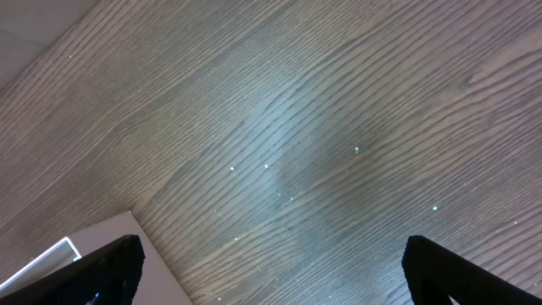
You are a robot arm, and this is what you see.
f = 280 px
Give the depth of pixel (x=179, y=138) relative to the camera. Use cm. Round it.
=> Roughly 37 centimeters.
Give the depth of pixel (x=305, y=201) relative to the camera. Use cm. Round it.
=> Roughly 35 centimeters.
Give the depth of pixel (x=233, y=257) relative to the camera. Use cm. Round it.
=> Roughly 37 centimeters.
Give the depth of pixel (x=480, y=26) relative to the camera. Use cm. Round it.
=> Roughly 31 centimeters.
